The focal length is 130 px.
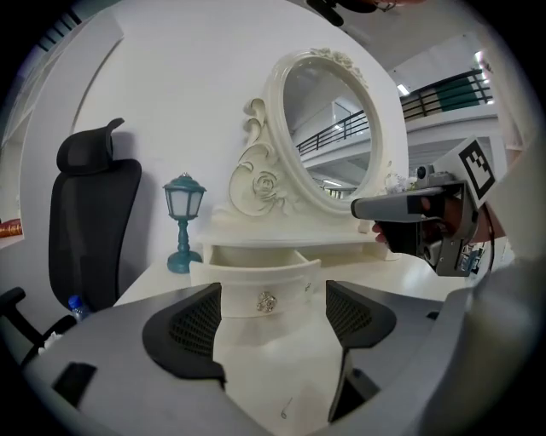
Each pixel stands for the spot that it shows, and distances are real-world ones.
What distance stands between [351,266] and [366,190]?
30.6 cm

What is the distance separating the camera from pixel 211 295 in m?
0.069

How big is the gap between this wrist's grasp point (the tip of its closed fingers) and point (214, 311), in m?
0.062

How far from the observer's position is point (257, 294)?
0.141 meters

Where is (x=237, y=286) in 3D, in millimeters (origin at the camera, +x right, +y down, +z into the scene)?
(-40, 77, 131)

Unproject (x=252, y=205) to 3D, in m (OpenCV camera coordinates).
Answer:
(-0.051, -0.030, 0.305)

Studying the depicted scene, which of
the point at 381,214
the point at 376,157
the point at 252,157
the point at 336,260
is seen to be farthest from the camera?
the point at 376,157

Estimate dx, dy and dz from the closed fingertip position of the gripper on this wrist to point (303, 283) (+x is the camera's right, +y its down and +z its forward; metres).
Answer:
(0.033, 0.036, 0.054)

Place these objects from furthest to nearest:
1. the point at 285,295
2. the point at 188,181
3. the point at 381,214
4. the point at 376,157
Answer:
1. the point at 376,157
2. the point at 188,181
3. the point at 285,295
4. the point at 381,214

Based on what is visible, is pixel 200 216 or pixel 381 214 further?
pixel 200 216

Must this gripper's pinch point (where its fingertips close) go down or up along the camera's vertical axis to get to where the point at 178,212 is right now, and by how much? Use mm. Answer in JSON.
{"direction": "up", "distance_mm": 63}

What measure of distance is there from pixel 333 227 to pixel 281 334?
348mm

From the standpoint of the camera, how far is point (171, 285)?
0.552ft

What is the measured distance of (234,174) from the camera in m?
0.278

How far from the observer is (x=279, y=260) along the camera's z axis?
9.44 inches

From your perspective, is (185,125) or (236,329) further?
(185,125)

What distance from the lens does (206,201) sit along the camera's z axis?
34.7 centimetres

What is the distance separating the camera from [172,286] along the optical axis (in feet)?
0.547

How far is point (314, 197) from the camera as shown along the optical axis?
34.4cm

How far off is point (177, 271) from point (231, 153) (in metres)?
0.329

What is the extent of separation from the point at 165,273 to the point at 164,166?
12.23 inches

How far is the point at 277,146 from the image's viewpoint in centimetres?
29.2

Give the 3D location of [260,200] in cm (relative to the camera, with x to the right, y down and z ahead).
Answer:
(-3.1, -4.3, 30.9)

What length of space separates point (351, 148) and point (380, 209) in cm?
392.4

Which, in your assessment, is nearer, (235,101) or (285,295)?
(285,295)

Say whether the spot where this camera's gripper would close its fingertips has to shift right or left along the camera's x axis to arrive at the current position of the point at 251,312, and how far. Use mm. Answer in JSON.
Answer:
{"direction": "left", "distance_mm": 37}

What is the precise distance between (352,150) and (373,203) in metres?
3.890
